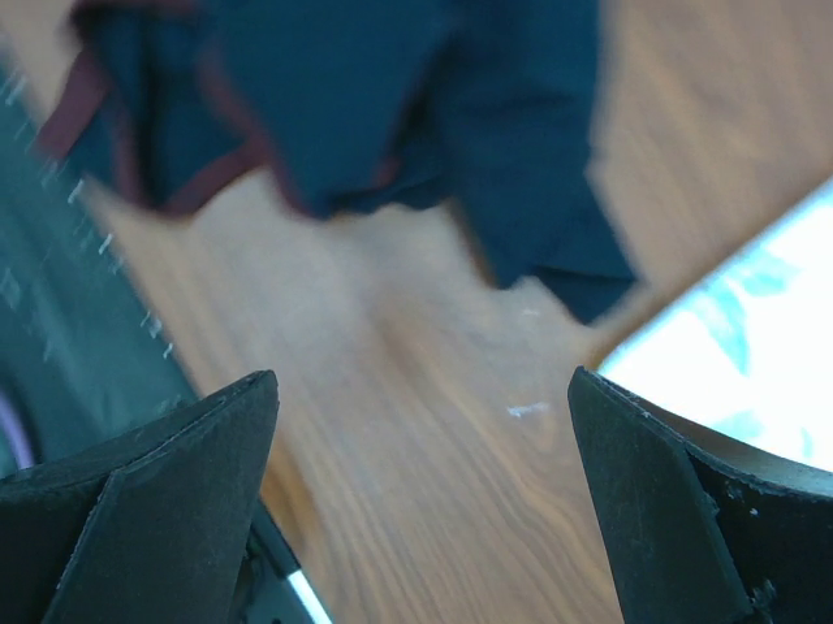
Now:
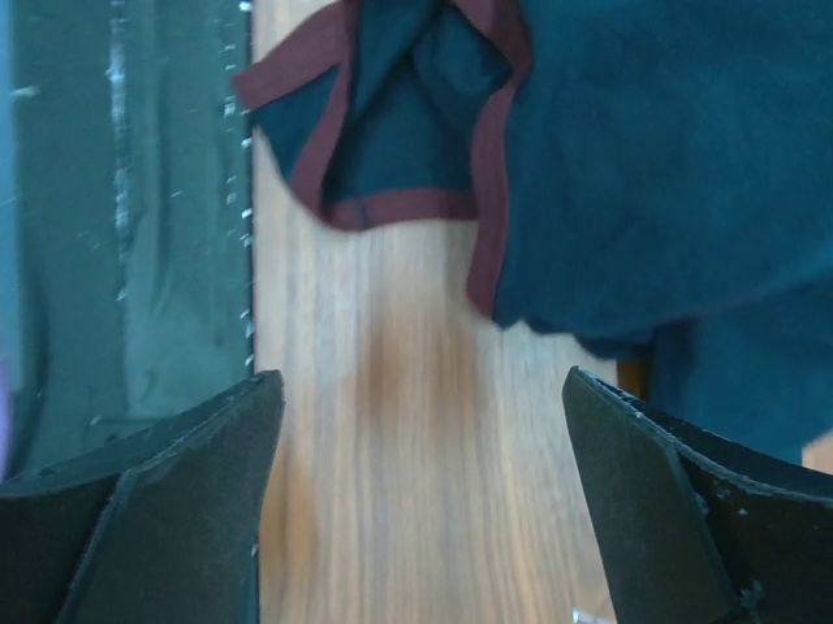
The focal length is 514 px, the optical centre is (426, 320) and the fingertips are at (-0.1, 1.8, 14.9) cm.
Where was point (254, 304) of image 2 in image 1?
[150, 308]
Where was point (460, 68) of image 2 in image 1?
[177, 49]
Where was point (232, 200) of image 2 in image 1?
[86, 246]
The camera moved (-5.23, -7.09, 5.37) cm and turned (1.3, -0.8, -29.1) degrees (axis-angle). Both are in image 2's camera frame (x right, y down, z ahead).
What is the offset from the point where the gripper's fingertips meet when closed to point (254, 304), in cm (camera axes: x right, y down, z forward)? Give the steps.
Match in image 1: (150, 308)
Lens distortion: small
Without the rotation = (150, 308) rotated by (-1.3, 0.8, 29.1) degrees = (197, 190)
Shift in y = 190 − 304 = -114 px
Pixels from centre = 190 − 320 = -130 px
Depth = (focal length × move down − pixels from centre × move ahead) ÷ shift = (514 × (-7.09) − (-130) × 5.37) ÷ (-114) = (-3644.26 − (-698.1)) ÷ (-114) = -2946.16 ÷ (-114) = 25.8 cm
Right of the camera = (x − centre x) × depth ÷ focal length = (254 − 426) × 25.8 ÷ 514 = -8.6 cm
Down from the camera = (y − centre y) × depth ÷ focal length = (304 − 320) × 25.8 ÷ 514 = -0.8 cm
From the fingertips = (right, down, depth) − fingertips = (-8.6, -0.8, 25.8) − (-0.1, 1.8, 14.9) = (-8.5, -2.6, 10.9) cm
If I closed now, would that point be between the fingertips? no
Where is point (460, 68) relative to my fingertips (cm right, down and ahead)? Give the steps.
Match in image 1: (177, 49)
Lens distortion: small
Without the rotation = (177, 49) rotated by (-1.3, 0.8, 29.1) degrees = (346, -19)
Shift in x = 346 − 460 = -114 px
Pixels from centre = 346 − 426 = -80 px
Depth = (focal length × move right − pixels from centre × move ahead) ÷ shift = (514 × (-5.23) − (-80) × 5.37) ÷ (-114) = (-2688.22 − (-429.6)) ÷ (-114) = -2258.62 ÷ (-114) = 19.8 cm
Right of the camera = (x − centre x) × depth ÷ focal length = (460 − 426) × 19.8 ÷ 514 = 1.3 cm
Down from the camera = (y − centre y) × depth ÷ focal length = (68 − 320) × 19.8 ÷ 514 = -9.7 cm
From the fingertips = (right, down, depth) − fingertips = (1.3, -9.7, 19.8) − (-0.1, 1.8, 14.9) = (1.4, -11.5, 4.9) cm
If I closed now, would that point be between the fingertips? no
